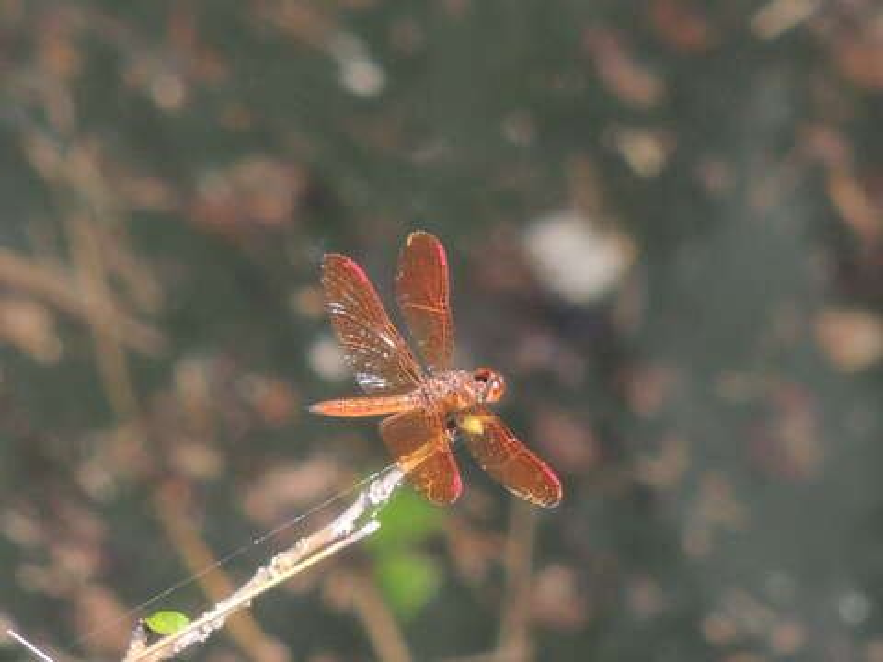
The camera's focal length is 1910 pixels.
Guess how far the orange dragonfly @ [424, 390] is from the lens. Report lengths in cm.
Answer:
19.7 centimetres.
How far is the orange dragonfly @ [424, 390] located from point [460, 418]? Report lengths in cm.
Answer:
0.6 centimetres.
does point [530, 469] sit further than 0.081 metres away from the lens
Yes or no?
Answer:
Yes.
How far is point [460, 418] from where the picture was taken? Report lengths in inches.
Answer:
7.6 inches.
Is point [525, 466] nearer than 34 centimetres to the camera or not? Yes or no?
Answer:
Yes.
